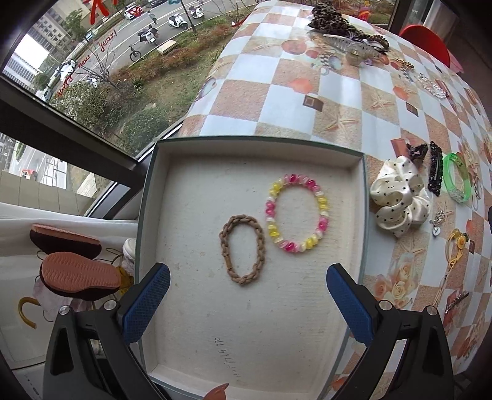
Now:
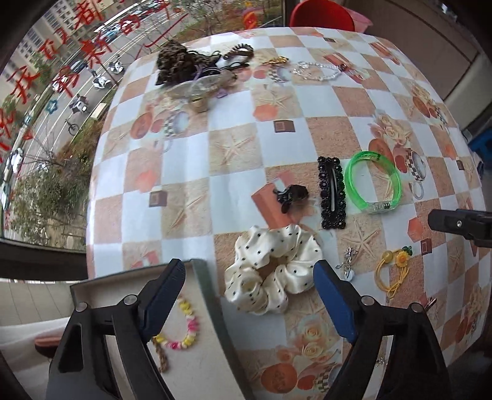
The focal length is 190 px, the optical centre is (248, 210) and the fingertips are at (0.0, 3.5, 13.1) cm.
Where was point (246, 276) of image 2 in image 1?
[398, 187]
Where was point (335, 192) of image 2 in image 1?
[438, 168]
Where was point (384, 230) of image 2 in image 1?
[455, 214]
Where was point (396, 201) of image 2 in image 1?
[467, 199]
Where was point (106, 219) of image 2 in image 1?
[239, 98]
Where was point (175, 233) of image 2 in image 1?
[326, 136]
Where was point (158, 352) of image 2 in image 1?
[260, 251]
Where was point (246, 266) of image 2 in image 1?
[399, 179]
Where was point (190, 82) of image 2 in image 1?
[350, 40]
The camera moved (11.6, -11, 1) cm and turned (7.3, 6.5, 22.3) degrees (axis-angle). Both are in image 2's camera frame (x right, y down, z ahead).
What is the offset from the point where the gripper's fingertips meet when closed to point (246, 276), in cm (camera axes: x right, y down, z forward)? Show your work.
Same point in image 1: (398, 187)
Lens distortion: too large to triangulate
Depth ~ 14.4 cm
Right of the camera ~ -0.1 cm
Down from the camera ~ 5.2 cm
From the fingertips = (right, down, depth) - fingertips = (-0.1, 5.2, 14.4) - (0.0, 3.5, 13.1) = (-0.1, 1.7, 1.3) cm
Between the fingers? no
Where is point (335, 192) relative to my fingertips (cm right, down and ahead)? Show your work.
Same point in image 1: (438, 168)
Lens distortion: too large to triangulate
Depth ~ 18.7 cm
Right of the camera ~ 9.3 cm
Down from the camera ~ -1.9 cm
From the fingertips = (right, down, depth) - fingertips = (9.3, -1.9, 18.7) - (0.0, 3.5, 13.1) = (9.3, -5.4, 5.6) cm
Between the fingers? no
